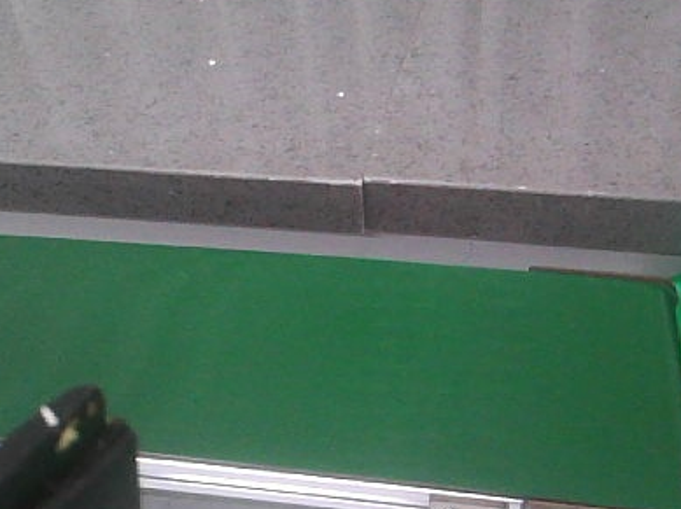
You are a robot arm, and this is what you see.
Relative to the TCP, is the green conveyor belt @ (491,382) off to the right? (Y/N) Y.
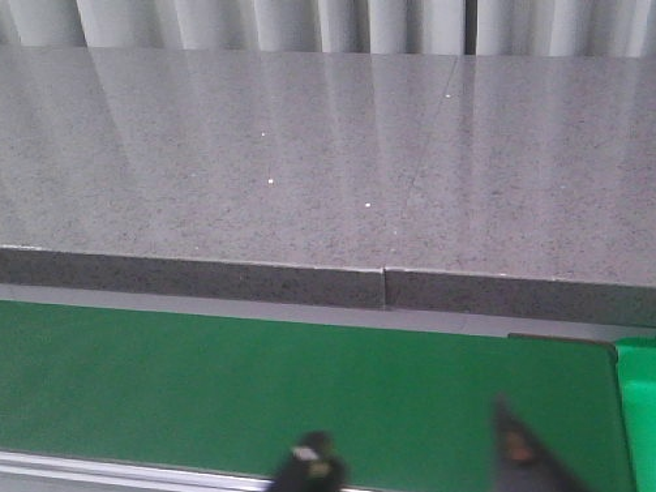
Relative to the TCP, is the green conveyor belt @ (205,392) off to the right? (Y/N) N.
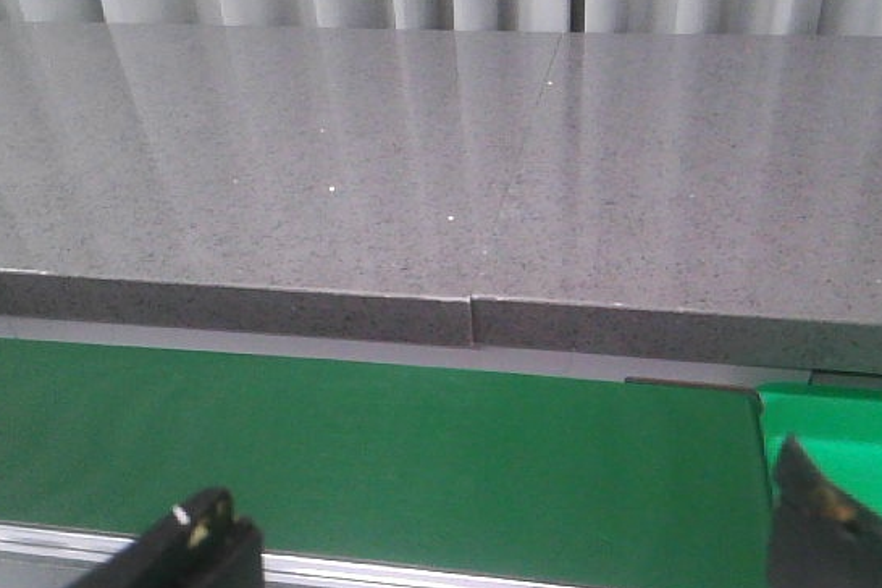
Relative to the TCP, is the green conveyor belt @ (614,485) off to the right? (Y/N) Y.
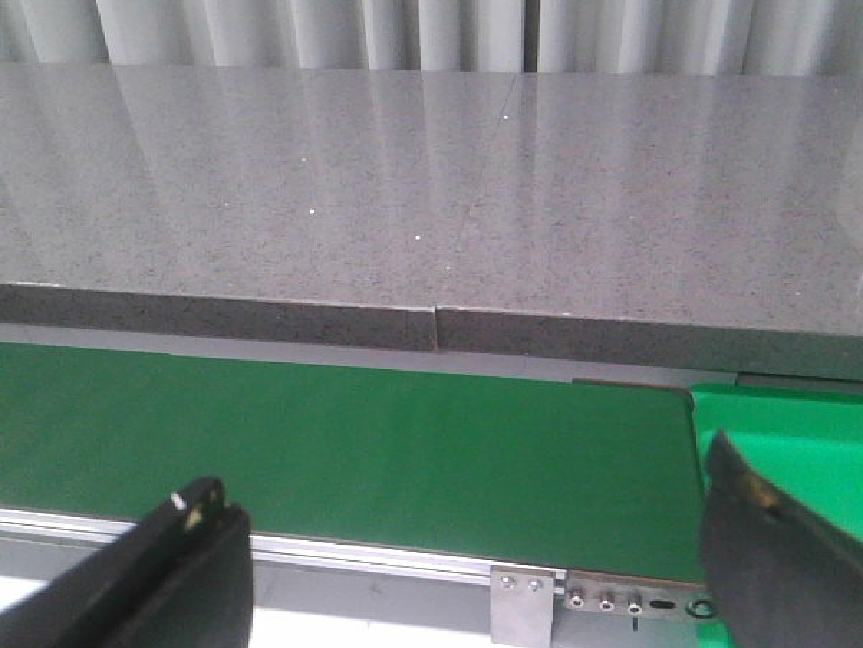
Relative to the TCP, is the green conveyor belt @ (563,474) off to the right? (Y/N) Y.
